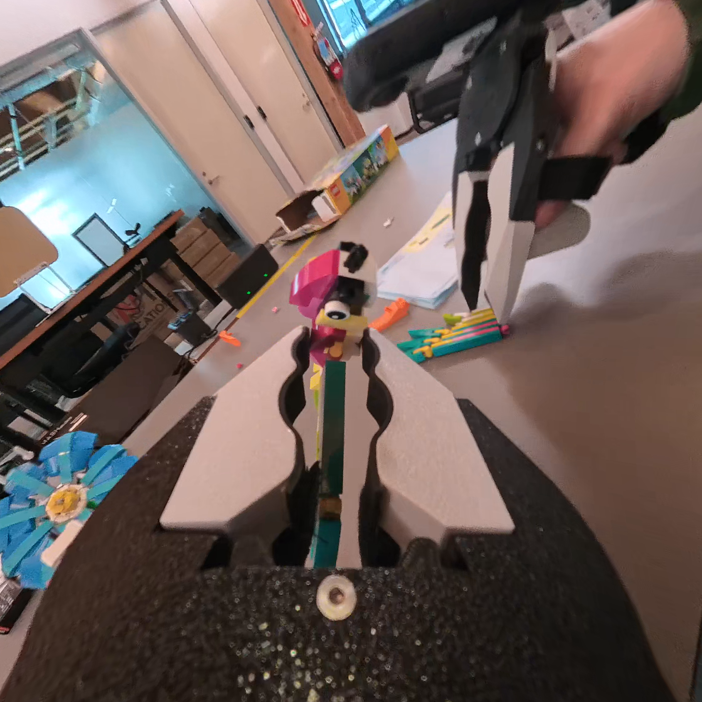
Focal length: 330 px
Depth to the surface at [169, 83], please. Measure in cm. Tell me briefly. Answer: 356.6 cm.
How far back from the lens is the surface at [413, 46]? Measure in cm. Tell me briefly. Answer: Depth: 18.6 cm.
From this vantage point, how far off is the surface at [534, 3]? Measure in cm. Tell me briefly. Answer: Depth: 19.0 cm.
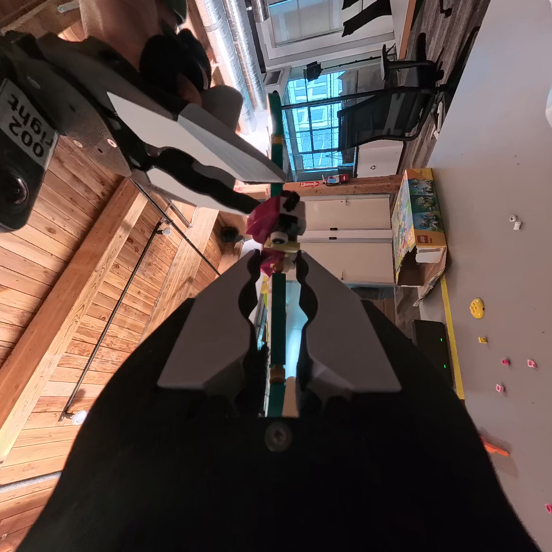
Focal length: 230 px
Depth to the surface at [234, 21], please. Measure in cm. Tell me briefly. Answer: 392.9 cm.
How far back from the lens is the surface at [281, 404]? Measure in cm. Tell me briefly. Answer: Depth: 10.9 cm.
From this vantage point, how far off is the surface at [464, 414]? Measure in cm. Tell me briefly. Answer: Depth: 5.8 cm.
